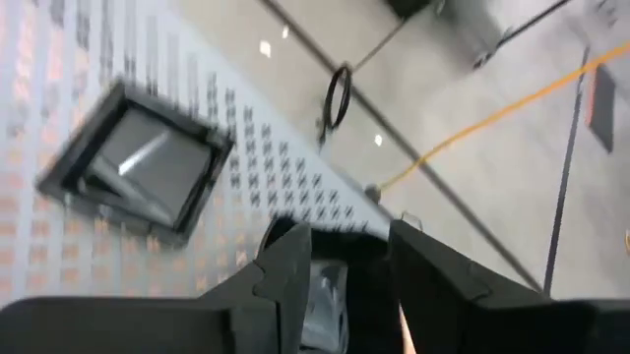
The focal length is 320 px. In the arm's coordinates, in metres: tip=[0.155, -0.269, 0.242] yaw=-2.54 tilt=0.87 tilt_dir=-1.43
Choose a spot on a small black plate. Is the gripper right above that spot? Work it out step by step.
Small black plate: pixel (132, 175)
Spot straight below the gripper: (260, 264)
Offset right in the image ≈ -0.072 m
Offset up in the image ≈ 0.034 m
Image right, in the arm's axes = (cos(yaw), sin(yaw)) = (cos(-2.54), sin(-2.54)) = (-0.824, -0.566)
Image up, in the arm's axes = (-sin(yaw), cos(yaw)) = (0.566, -0.824)
Move = offset right × image right + offset up × image up = -0.072 × (-0.824, -0.566) + 0.034 × (0.566, -0.824) = (0.079, 0.013) m
New position = tip + move = (0.155, -0.269) + (0.079, 0.013) = (0.234, -0.256) m
Length of the move = √(0.079² + 0.013²) = 0.080 m
Lined up (within 0.02 m)? 0.080 ≥ 0.02, so no
